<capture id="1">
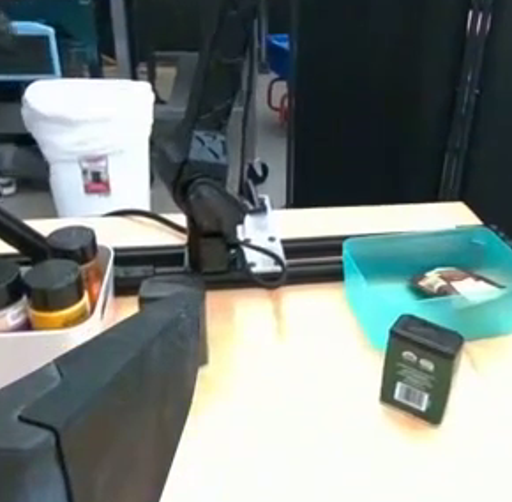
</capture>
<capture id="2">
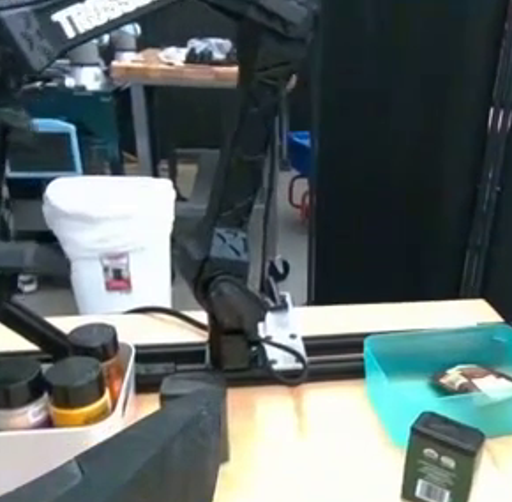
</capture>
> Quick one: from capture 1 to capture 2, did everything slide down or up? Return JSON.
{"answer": "down"}
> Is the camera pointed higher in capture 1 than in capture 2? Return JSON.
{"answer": "no"}
